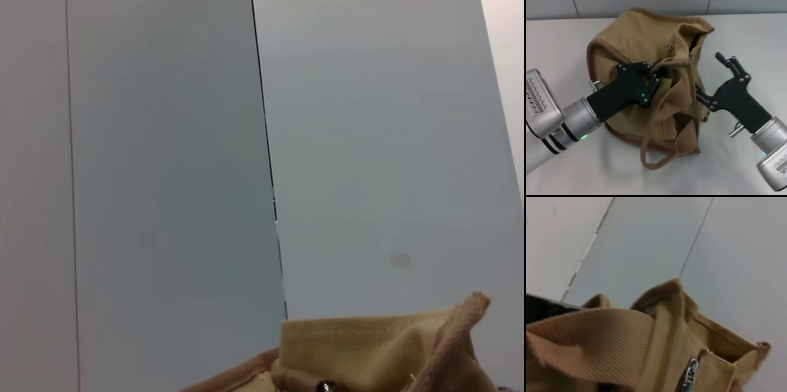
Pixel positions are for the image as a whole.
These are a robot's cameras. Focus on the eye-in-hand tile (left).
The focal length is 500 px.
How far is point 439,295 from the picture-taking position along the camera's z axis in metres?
0.671

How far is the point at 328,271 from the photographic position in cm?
66.3

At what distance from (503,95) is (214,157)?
43.9cm

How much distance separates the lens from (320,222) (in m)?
0.674

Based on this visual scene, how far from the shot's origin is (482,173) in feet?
2.323

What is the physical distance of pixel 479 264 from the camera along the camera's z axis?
683 mm

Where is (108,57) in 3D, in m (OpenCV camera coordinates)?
(-0.171, -0.163, 0.583)

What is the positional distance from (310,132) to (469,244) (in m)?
0.266

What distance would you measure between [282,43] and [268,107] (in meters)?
0.099

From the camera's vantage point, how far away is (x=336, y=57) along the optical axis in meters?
0.716

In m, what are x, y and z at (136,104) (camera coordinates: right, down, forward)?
(-0.140, -0.110, 0.588)

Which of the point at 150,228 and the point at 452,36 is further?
the point at 452,36

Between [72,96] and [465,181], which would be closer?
[72,96]

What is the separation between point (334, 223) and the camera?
676 mm

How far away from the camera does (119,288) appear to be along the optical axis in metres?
0.527

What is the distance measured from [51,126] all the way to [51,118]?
10 millimetres

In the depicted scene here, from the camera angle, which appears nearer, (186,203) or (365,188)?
(186,203)
